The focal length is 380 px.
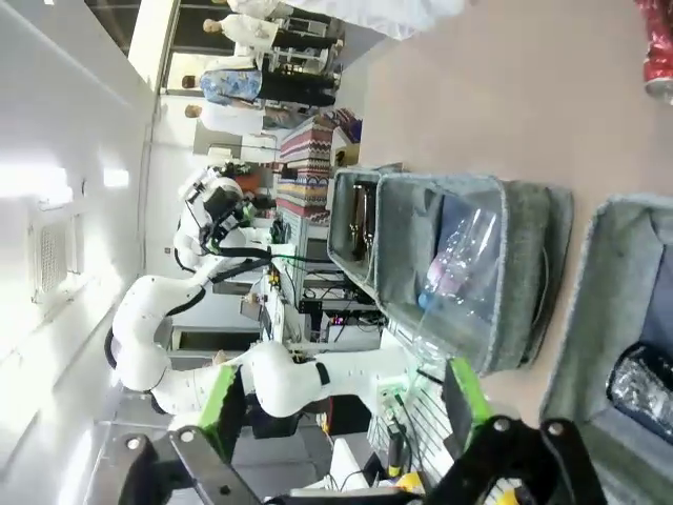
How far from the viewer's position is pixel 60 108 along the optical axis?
2273mm

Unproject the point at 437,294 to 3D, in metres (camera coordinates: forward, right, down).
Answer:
(0.524, 0.142, 0.049)

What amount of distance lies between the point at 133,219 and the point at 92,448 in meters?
2.878

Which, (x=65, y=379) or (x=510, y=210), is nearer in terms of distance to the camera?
(x=510, y=210)

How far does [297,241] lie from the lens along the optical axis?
7.851ft

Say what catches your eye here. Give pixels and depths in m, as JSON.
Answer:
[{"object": "silver can", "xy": [643, 383], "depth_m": 0.229}]

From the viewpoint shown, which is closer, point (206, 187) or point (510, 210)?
point (510, 210)

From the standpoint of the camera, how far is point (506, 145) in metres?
0.470

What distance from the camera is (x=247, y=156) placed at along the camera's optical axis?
5526 millimetres

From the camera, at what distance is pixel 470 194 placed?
1.397 ft

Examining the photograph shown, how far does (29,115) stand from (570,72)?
9.559 ft

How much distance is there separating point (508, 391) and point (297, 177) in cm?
217.4

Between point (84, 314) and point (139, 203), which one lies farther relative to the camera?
point (139, 203)

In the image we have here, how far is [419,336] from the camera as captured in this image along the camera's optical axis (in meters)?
0.488

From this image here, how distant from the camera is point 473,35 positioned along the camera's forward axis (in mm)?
521

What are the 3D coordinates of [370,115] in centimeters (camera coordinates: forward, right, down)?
(94.5, 8.7, -38.0)

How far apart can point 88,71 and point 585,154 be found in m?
3.802

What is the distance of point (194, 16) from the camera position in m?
4.734
